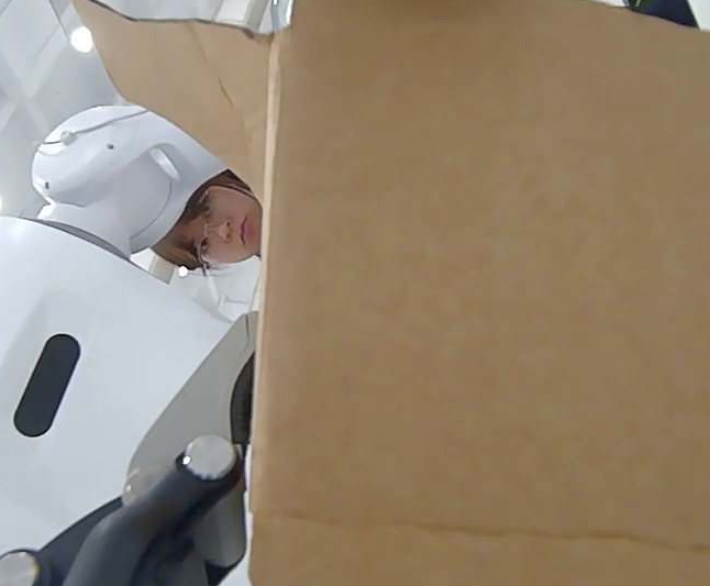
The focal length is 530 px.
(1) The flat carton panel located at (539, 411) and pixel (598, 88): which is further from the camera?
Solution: pixel (598, 88)
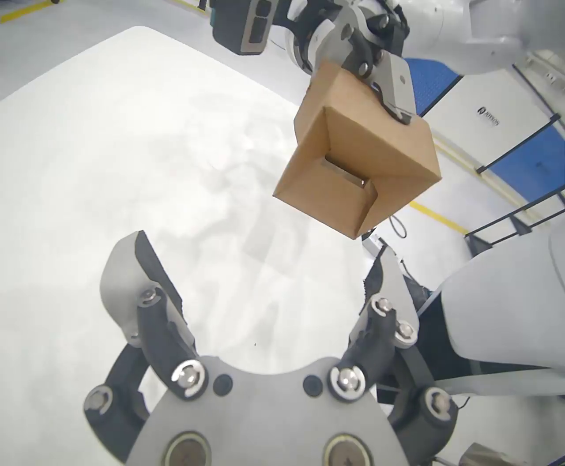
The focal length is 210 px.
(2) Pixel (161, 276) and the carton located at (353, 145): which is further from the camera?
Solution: carton located at (353, 145)
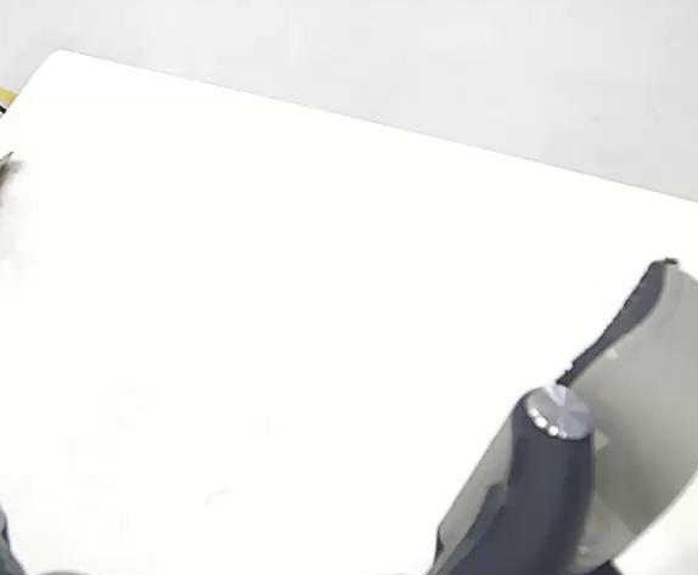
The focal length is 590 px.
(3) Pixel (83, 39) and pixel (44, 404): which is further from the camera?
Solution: pixel (83, 39)
